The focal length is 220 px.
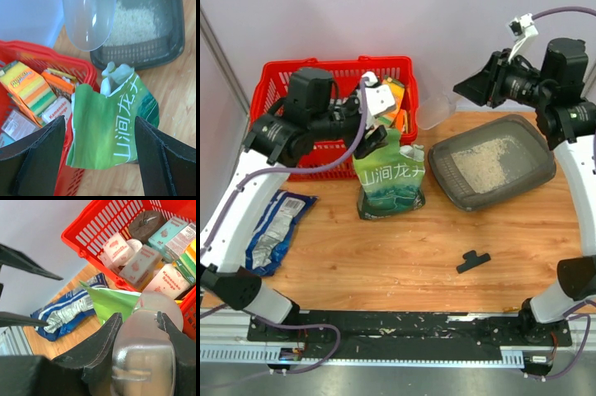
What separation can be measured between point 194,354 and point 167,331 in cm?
3.0

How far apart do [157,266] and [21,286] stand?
55.7cm

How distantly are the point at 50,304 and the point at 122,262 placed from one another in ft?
1.053

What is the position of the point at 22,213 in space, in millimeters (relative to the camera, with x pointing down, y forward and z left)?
(-275, 747, 240)

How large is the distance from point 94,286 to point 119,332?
0.655 meters

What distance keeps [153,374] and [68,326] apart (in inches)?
26.99

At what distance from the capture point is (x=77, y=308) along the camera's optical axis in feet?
2.358

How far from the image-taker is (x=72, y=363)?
0.070 m

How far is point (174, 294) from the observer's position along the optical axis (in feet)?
1.516

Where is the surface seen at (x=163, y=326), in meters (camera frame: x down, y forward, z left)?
(0.015, 0.110, -0.034)

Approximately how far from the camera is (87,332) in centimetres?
73.4

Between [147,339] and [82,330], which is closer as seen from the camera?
[147,339]

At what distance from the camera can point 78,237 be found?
2.216 ft

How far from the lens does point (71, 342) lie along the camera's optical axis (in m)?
0.752

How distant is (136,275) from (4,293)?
1.809 ft

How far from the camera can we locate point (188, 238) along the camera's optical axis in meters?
0.549

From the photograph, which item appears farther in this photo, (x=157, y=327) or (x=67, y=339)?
(x=67, y=339)

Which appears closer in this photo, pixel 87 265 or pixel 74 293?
pixel 74 293

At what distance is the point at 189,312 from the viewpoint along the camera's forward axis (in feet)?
1.228

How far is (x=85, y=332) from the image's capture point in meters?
0.738

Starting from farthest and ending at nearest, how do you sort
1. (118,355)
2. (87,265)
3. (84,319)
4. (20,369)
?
(87,265)
(84,319)
(118,355)
(20,369)

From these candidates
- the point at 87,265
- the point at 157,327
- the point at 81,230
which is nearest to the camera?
the point at 157,327

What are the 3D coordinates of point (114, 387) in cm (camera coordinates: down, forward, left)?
(3.5, 8.5, -0.7)
